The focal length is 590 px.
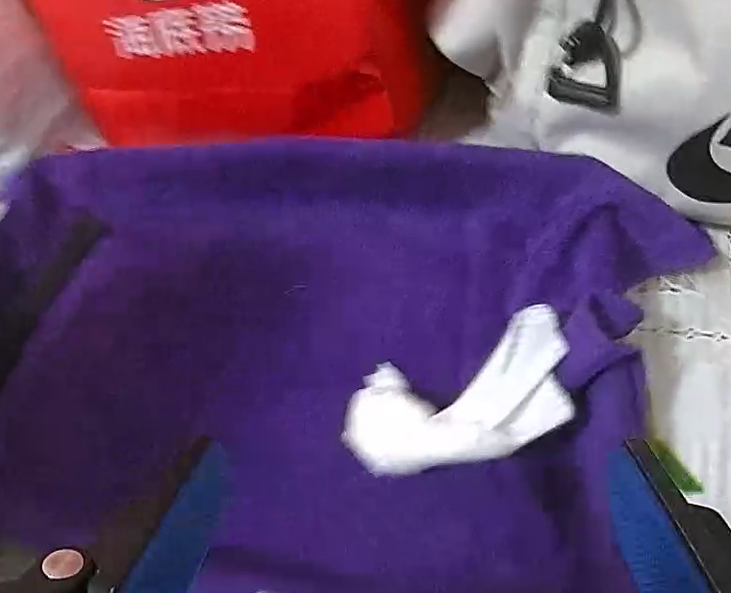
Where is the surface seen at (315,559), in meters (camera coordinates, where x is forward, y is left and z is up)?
(0.200, 0.020, -0.096)

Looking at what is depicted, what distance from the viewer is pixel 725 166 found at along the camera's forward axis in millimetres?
223

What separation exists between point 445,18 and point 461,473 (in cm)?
21.4

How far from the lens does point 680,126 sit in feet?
0.73

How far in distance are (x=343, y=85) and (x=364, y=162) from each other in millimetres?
43

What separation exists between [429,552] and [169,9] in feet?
0.92

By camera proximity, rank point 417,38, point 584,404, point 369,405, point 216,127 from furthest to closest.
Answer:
point 216,127 → point 417,38 → point 369,405 → point 584,404

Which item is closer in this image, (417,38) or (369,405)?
(369,405)

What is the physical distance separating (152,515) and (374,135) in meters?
0.26

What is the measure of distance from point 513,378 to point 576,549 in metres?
0.06

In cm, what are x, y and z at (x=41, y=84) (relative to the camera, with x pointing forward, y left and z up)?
(35.4, 23.1, 14.7)

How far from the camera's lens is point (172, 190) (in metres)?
0.32

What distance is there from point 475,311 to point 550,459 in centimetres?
7.7

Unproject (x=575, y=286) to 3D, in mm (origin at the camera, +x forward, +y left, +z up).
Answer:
(218, -81, 4)

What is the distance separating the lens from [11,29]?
32.6 centimetres

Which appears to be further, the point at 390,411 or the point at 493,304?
the point at 493,304

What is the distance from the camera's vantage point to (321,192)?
0.30 m

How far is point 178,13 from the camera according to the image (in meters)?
0.27

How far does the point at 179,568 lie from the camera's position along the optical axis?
0.08 m

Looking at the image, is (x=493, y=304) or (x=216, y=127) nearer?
(x=493, y=304)

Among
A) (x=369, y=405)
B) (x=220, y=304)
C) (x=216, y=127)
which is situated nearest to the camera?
(x=369, y=405)

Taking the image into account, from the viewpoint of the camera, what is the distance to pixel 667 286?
0.25 meters

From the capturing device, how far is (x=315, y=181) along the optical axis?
295 millimetres
